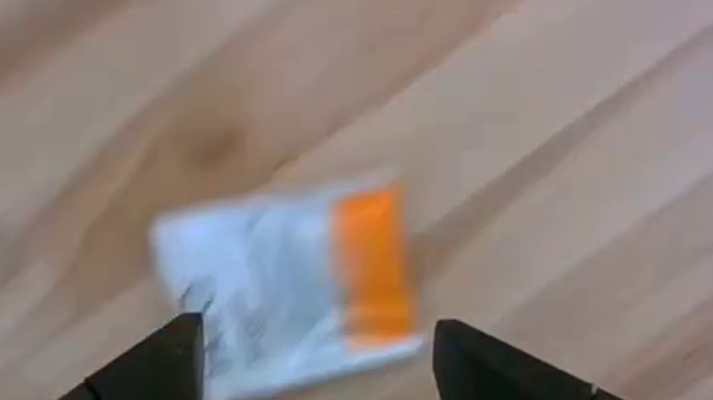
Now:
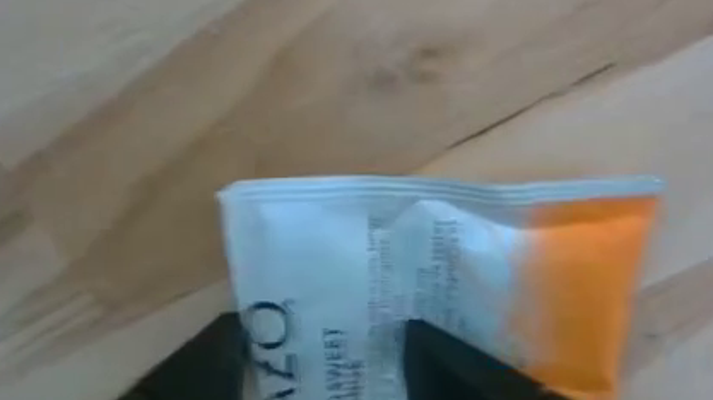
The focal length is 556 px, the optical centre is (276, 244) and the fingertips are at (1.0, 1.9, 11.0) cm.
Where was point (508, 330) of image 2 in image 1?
[334, 277]
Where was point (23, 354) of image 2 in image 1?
[35, 339]
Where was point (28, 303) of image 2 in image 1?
[37, 308]
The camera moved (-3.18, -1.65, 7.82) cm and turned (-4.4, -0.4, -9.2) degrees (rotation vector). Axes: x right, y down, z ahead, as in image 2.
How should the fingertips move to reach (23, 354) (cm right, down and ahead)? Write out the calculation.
In image 1: (35, 339)
Lens distortion: small
Without the rotation = (35, 339) rotated by (4.4, 0.4, 9.2) degrees = (33, 257)
Disparity in y = 257 - 354 = -97 px
Pixels from centre = 257 - 244 = 13 px
Depth = (focal length * move down - pixels from centre * move ahead) / disparity = (556 * (-1.65) - 13 * 7.82) / (-97) = (-917.4 - 101.66) / (-97) = -1019.06 / (-97) = 10.5 cm
Right of the camera = (x - centre x) * depth / focal length = (23 - 276) * 10.5 / 556 = -4.8 cm
Down from the camera = (y - centre y) * depth / focal length = (354 - 244) * 10.5 / 556 = 2.1 cm
From the fingertips = (right, down, depth) - fingertips = (-4.8, 2.1, 10.5) - (1.0, 1.9, 11.0) = (-5.8, 0.2, -0.5) cm
If I closed now, would that point be between the fingertips? no
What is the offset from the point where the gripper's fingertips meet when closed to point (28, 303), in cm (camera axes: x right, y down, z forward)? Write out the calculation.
In image 1: (37, 308)
Lens distortion: small
Without the rotation = (37, 308) rotated by (4.4, 0.4, 9.2) degrees = (39, 227)
Disparity in y = 227 - 303 = -76 px
Pixels from centre = 227 - 244 = -17 px
Depth = (focal length * move down - pixels from centre * move ahead) / disparity = (556 * (-1.65) - (-17) * 7.82) / (-76) = (-917.4 - (-132.94)) / (-76) = -784.46 / (-76) = 10.3 cm
Right of the camera = (x - centre x) * depth / focal length = (28 - 276) * 10.3 / 556 = -4.6 cm
Down from the camera = (y - centre y) * depth / focal length = (303 - 244) * 10.3 / 556 = 1.1 cm
From the fingertips = (right, down, depth) - fingertips = (-4.6, 1.1, 10.3) - (1.0, 1.9, 11.0) = (-5.6, -0.8, -0.7) cm
If I closed now, would that point be between the fingertips? no
